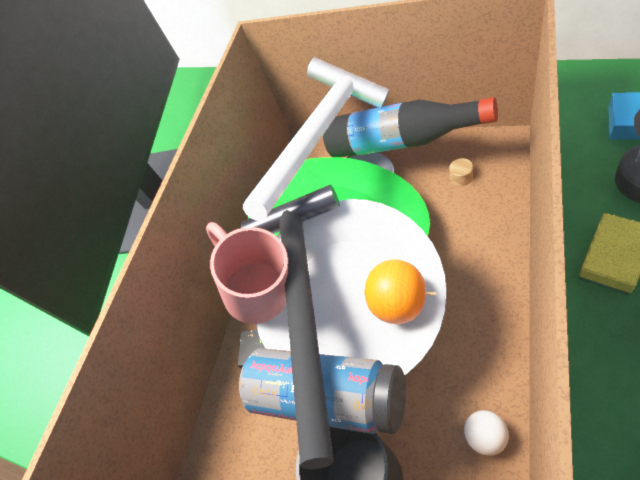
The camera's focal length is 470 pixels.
> depth of the mug at x=249, y=272
Report lengths in centimeters. Number only.
52
> what is distance of the jar at x=345, y=385 to the camera
Report lengths in centimeters. Number only.
40
> The point at x=627, y=126 nearer to the lens than the point at x=46, y=450? Reply YES or NO.
NO
> Estimate the camera's range to the point at x=486, y=197. Report lengths in centimeters. Number only.
66
> The cylinder at x=461, y=172 and the mug at x=249, y=272: distance, in centimeters? Number only.
33
> whats closer to the camera the point at x=320, y=337 or the cylinder at x=461, y=172
point at x=320, y=337
